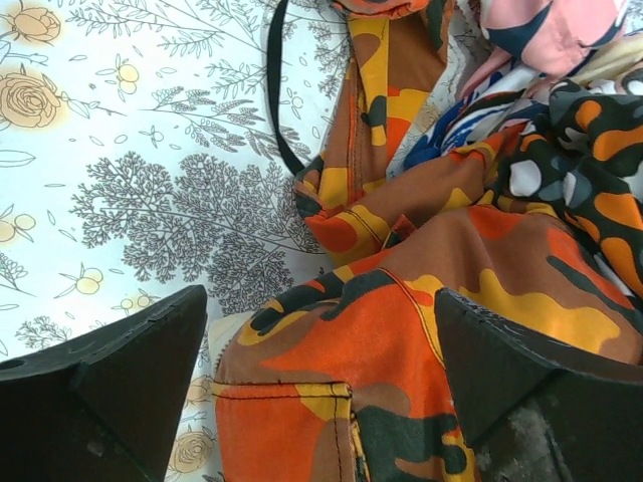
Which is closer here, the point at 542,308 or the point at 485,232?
the point at 542,308

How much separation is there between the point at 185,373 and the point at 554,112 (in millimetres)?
275

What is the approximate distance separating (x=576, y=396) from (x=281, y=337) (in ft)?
0.46

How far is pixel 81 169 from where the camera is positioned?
8.22 inches

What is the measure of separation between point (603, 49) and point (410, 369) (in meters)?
0.33

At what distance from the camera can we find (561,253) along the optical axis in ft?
0.67

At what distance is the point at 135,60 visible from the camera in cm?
21.9

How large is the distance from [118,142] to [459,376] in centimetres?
20.8

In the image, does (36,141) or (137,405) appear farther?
(36,141)

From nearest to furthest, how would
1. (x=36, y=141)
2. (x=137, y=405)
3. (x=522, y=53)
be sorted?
(x=137, y=405)
(x=36, y=141)
(x=522, y=53)

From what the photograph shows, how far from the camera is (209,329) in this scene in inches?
9.71

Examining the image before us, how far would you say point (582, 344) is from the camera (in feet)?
0.58

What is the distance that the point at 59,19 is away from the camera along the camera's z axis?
20.1 cm

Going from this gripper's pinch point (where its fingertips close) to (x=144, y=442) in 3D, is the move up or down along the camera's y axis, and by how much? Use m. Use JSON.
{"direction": "down", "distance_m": 0.031}

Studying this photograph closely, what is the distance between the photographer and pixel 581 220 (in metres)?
0.22

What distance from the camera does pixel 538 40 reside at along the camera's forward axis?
27.8 cm

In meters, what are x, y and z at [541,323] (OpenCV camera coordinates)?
(0.099, 0.036, 0.176)

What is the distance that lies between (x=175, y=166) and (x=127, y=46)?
2.73 inches

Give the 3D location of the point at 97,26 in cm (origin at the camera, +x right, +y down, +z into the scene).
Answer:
(-12.2, -11.8, 20.9)

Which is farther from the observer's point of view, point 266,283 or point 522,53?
point 522,53

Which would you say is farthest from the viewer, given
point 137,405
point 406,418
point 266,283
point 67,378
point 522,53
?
point 522,53

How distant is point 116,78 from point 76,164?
5.2cm

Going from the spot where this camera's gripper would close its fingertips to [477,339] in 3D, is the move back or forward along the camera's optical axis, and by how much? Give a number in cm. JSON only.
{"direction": "back", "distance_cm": 4.3}

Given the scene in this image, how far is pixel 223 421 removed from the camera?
219mm

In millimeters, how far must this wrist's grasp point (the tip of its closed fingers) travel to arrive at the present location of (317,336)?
39

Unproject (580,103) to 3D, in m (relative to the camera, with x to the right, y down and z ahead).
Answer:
(0.159, -0.087, 0.239)

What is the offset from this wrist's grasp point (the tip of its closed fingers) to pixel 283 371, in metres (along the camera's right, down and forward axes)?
(-0.018, 0.044, 0.045)
